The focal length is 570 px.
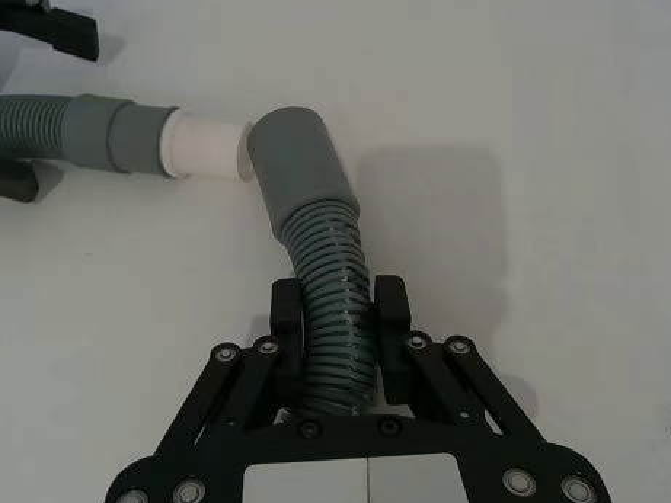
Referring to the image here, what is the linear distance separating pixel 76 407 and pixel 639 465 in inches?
6.63

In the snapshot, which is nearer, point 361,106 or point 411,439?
point 411,439

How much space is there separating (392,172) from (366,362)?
7.4cm

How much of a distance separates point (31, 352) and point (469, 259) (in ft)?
0.502

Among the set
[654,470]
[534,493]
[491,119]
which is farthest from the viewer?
[491,119]

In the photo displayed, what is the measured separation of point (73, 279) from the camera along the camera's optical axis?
20.6 cm

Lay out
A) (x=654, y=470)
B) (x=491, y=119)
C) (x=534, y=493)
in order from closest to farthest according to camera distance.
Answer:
(x=534, y=493) < (x=654, y=470) < (x=491, y=119)

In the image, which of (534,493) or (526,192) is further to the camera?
(526,192)

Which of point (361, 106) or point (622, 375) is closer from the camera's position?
point (622, 375)

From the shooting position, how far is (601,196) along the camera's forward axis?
0.187m

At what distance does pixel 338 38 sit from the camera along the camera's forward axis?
231 mm

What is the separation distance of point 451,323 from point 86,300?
0.415 ft

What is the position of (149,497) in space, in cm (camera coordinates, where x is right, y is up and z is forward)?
(-3.4, -4.4, 10.3)

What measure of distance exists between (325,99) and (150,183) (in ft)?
0.245

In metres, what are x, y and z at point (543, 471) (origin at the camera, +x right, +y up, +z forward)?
(0.038, -0.041, 0.108)

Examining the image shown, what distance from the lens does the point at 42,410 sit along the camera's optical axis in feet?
0.615

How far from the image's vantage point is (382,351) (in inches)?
6.16

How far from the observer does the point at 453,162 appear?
7.90 inches

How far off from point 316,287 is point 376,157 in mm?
62

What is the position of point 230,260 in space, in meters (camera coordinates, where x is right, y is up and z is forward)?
(-0.037, -0.003, 0.199)

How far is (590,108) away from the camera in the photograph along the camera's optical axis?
0.662 ft

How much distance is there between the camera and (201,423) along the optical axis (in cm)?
13.0

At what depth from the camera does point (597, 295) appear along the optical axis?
0.572 feet
